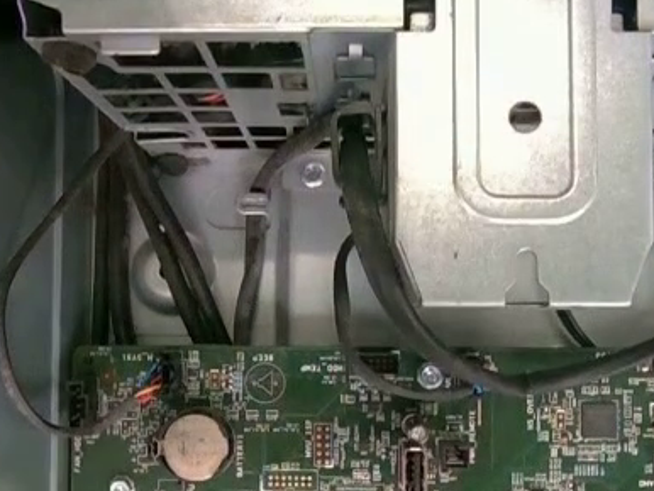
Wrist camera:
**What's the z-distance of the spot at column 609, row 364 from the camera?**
About 19.3 cm.

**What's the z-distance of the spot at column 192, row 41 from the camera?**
About 13.9 cm.

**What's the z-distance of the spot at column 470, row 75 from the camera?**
About 13.0 cm.

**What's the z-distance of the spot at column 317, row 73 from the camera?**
About 15.5 cm.

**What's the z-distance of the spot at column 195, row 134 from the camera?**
About 20.3 cm.

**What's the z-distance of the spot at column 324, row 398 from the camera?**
About 20.3 cm.

